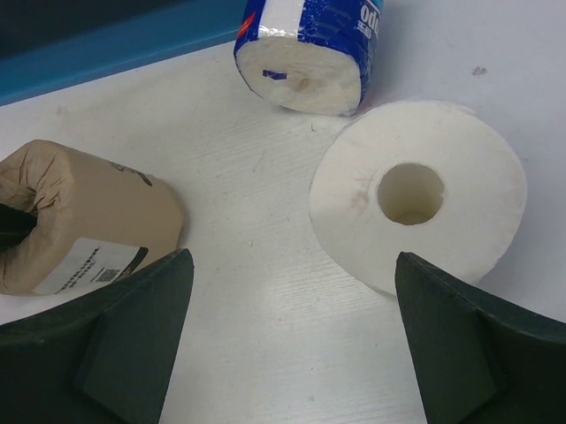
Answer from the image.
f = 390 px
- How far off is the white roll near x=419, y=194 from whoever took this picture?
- Approximately 23.5 cm
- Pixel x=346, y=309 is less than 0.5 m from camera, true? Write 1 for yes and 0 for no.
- 1
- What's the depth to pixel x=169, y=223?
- Approximately 33.2 cm
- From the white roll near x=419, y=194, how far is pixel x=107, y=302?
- Approximately 19.3 cm
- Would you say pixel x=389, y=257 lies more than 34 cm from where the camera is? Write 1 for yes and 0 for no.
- 0
